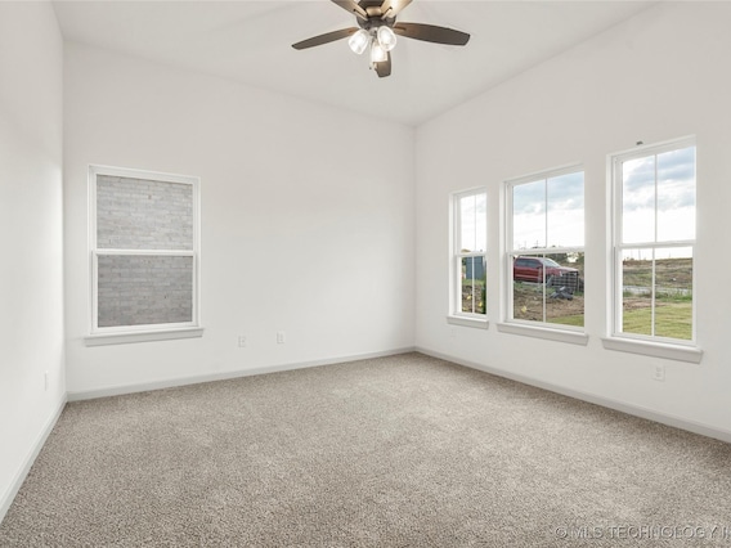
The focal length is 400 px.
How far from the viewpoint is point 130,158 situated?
12.8 feet

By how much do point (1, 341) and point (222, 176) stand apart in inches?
106

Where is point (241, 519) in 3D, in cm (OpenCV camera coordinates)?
(-58, 116, 191)

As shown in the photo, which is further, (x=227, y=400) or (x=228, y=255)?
(x=228, y=255)

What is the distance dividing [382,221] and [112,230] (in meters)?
3.08

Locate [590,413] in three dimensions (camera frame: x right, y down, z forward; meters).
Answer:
(1.83, 1.14, 3.20)

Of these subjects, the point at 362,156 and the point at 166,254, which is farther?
the point at 362,156

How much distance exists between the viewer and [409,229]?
18.7 feet

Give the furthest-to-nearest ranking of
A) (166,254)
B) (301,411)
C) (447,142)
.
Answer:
(447,142)
(166,254)
(301,411)

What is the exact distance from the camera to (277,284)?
4.66 metres

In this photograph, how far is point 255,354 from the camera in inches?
178

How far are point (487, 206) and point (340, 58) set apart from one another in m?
2.20

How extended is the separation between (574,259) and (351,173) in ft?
9.36

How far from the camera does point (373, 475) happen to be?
90.5 inches

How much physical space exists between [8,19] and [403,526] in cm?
327

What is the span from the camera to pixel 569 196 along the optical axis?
382cm

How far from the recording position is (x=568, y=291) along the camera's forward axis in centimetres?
380

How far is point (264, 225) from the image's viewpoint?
180 inches

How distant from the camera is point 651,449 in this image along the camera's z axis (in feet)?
8.34

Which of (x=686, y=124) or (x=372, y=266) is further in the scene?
(x=372, y=266)

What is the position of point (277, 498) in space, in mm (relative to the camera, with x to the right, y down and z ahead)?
(-451, 1156, 2079)

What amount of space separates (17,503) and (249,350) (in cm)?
247

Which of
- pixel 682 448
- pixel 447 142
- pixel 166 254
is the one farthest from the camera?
pixel 447 142
